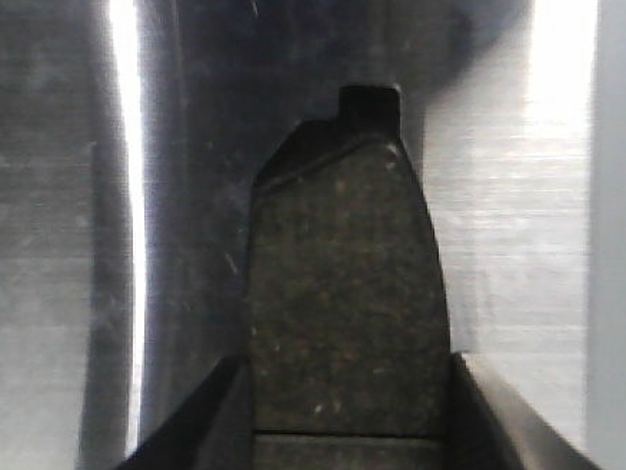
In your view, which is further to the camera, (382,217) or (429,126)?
(429,126)

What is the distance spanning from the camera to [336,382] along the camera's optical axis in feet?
0.378

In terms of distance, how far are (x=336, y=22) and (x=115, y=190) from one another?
2.91 inches

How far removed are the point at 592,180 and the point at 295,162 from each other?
0.315ft

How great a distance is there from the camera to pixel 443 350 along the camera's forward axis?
115 mm

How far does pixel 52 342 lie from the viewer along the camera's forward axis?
0.644ft

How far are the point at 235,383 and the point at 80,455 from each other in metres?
0.109

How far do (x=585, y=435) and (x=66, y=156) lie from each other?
158mm

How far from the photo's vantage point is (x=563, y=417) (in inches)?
7.19

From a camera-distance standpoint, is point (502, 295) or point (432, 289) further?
point (502, 295)

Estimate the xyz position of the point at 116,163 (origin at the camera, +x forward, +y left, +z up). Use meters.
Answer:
(0.192, 0.052, 0.019)

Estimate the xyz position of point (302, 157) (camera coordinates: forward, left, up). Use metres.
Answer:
(0.118, 0.002, 0.013)

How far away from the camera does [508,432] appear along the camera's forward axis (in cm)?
9.1

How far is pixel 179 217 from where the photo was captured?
0.191 metres

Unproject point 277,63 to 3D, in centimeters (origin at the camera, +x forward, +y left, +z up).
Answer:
(18.6, 0.9, 4.5)

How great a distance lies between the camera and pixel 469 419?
102 mm

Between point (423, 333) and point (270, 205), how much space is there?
1.29 inches

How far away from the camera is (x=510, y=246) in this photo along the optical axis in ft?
0.594

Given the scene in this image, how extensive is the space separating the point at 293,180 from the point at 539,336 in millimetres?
97

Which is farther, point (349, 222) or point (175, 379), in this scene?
point (175, 379)

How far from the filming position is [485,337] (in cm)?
18.3
